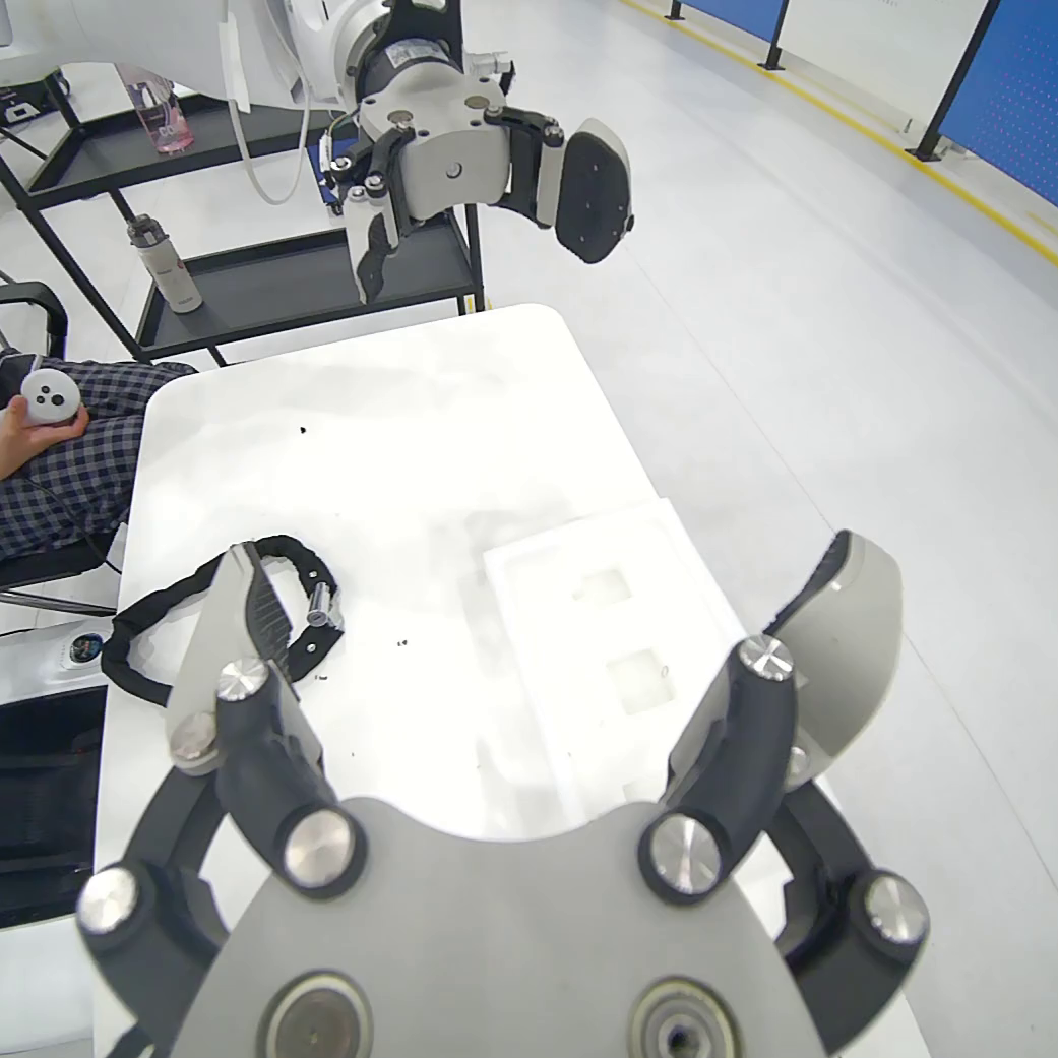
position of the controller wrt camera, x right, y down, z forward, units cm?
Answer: -63.6, -16.7, 62.3
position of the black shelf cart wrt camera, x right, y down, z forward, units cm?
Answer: -69.2, -57.4, 109.4
